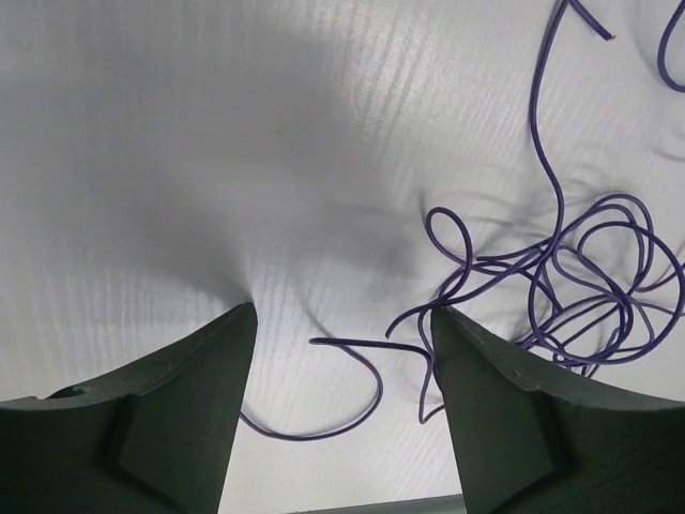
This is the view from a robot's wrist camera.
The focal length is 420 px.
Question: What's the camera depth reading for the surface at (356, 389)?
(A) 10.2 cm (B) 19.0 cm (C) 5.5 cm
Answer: B

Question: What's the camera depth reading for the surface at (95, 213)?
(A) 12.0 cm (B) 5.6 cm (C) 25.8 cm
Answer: A

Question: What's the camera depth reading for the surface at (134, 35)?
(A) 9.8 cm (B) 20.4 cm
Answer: A

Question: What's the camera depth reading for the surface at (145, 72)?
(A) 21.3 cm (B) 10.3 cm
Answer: B

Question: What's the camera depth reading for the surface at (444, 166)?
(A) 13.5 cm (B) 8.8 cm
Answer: A

